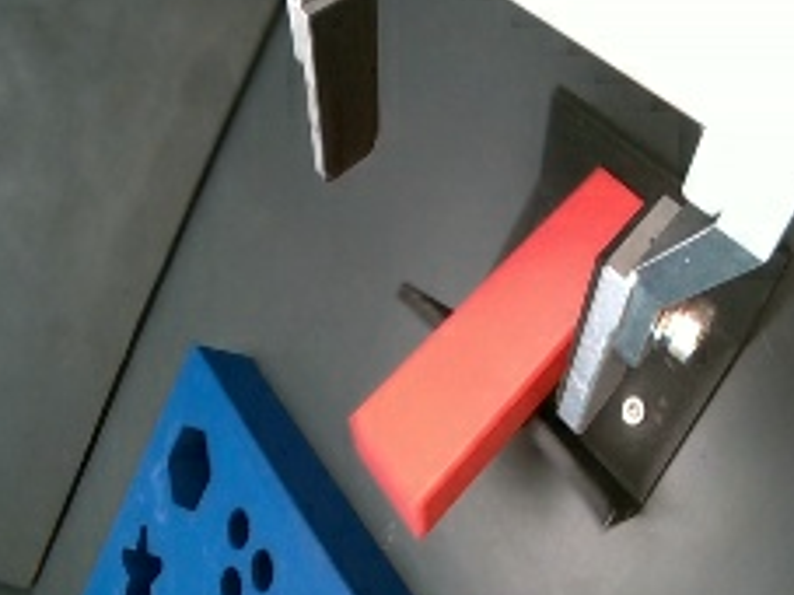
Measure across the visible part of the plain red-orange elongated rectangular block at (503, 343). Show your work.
True size ~ 15.1 cm
Opposite edges: (382, 482), (634, 196)
Apparent size = sqrt((634 - 382)**2 + (482 - 196)**2) = 381 px
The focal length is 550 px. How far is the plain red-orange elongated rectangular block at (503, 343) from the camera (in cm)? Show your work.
Depth = focal length * true size / apparent size = 550 * 15.1 / 381 = 21.8 cm
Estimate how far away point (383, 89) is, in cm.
36.8
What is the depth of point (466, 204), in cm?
32.8
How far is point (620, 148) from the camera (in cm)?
25.0
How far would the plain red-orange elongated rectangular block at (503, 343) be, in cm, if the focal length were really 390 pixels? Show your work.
Depth = focal length * true size / apparent size = 390 * 15.1 / 381 = 15.5 cm
